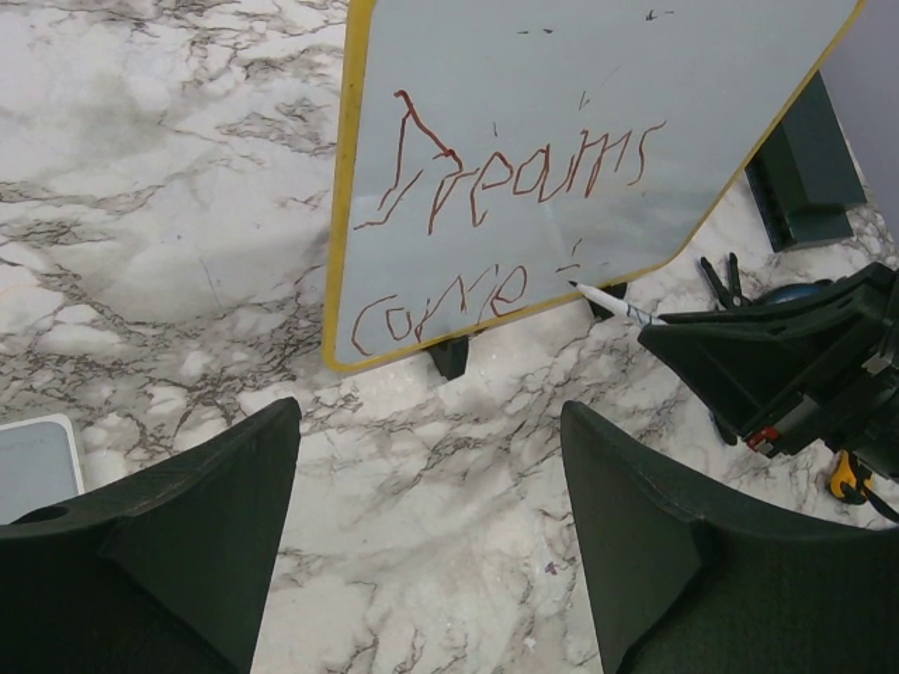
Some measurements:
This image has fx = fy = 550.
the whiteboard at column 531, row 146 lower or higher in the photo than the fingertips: higher
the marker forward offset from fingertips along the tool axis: 6 inches
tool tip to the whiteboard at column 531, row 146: 6 inches
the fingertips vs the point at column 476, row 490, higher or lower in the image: higher
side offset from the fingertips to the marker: 4 inches right
